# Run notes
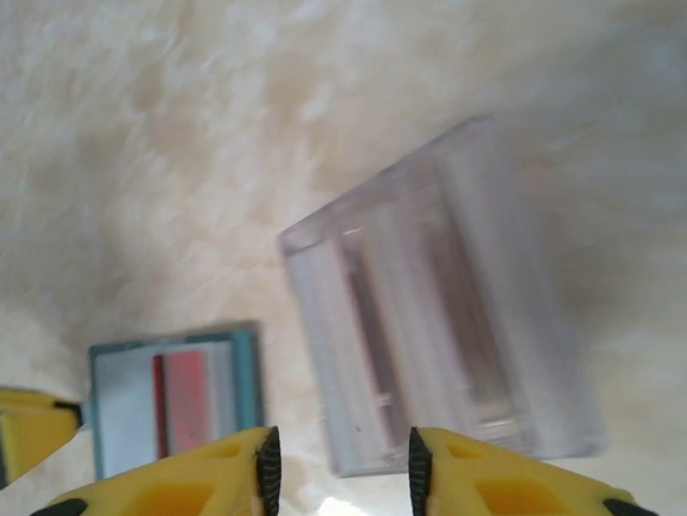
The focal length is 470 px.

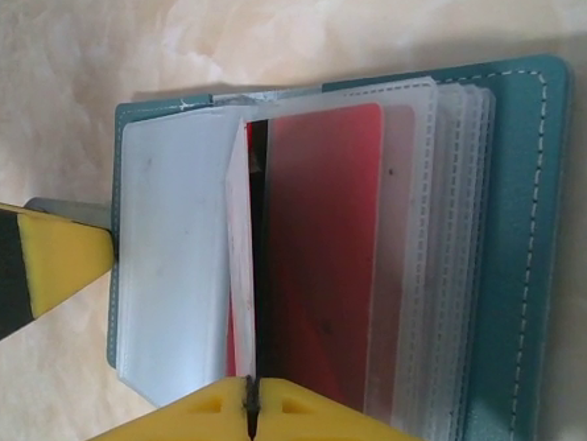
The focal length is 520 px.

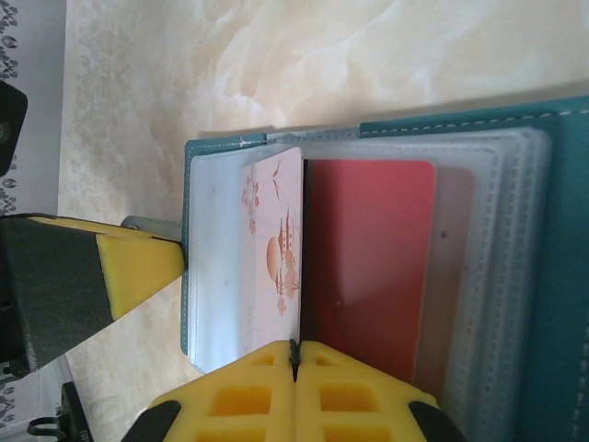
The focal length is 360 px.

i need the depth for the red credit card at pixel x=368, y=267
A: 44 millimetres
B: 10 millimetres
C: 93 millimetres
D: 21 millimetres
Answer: C
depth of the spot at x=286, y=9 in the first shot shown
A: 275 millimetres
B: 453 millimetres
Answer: A
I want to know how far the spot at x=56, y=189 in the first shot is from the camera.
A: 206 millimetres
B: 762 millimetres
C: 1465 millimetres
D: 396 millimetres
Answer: D
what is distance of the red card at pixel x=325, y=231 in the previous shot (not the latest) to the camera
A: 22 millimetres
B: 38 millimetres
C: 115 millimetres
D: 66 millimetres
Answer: C
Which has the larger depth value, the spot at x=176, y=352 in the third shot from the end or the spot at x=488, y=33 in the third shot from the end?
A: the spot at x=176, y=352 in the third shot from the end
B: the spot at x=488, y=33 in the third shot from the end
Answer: A
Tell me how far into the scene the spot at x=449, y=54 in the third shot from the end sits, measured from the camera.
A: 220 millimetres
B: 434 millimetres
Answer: A
